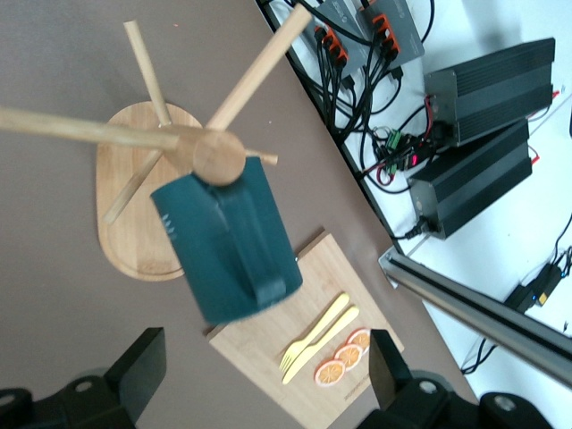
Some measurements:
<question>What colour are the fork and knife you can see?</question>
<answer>Pale yellow</answer>
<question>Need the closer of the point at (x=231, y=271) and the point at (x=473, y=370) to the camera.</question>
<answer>point at (x=231, y=271)</answer>
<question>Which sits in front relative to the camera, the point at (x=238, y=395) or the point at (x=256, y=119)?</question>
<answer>point at (x=256, y=119)</answer>
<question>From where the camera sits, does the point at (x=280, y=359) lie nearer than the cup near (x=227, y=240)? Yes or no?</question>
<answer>No.</answer>
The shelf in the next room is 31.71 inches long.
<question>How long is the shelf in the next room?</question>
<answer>31.71 inches</answer>
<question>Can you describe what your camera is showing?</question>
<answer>A teal mug hangs on a wooden mug tree beside a wooden board with a yellow fork, a knife and orange slices, with black electronics and cables on a white surface nearby.</answer>
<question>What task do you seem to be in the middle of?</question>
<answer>Hanging a mug on a rack or taking it off</answer>
